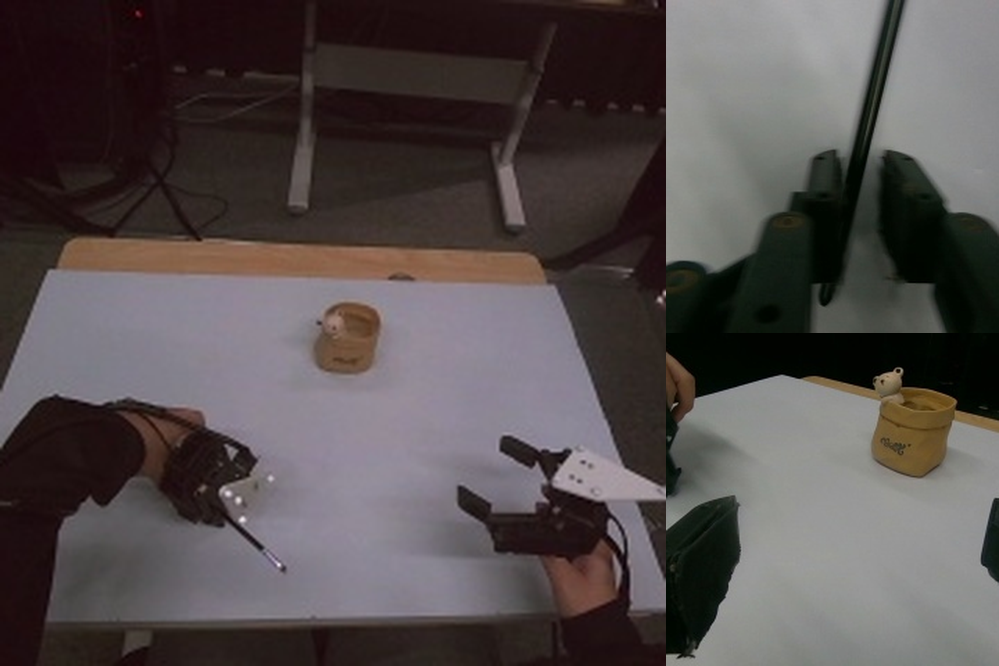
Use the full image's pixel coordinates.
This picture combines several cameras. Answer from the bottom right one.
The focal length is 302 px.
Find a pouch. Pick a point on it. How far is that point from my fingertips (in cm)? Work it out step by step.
Where the fingertips would meet: at (854, 522), depth ≈ 11.2 cm
Pouch: at (912, 430), depth ≈ 30.5 cm
Forward = object depth − fingertip depth = 30.5 − 11.2 = 19.3 cm
Right of the fingertips ≈ 7.4 cm
Down from the fingertips ≈ -7.8 cm
Straight-line distance = √(forward² + right² + down²) = √(19.3² + 7.4² + (-7.8)²) = 22.1 cm
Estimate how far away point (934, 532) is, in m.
0.26
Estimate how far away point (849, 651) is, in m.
0.18
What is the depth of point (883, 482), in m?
0.33
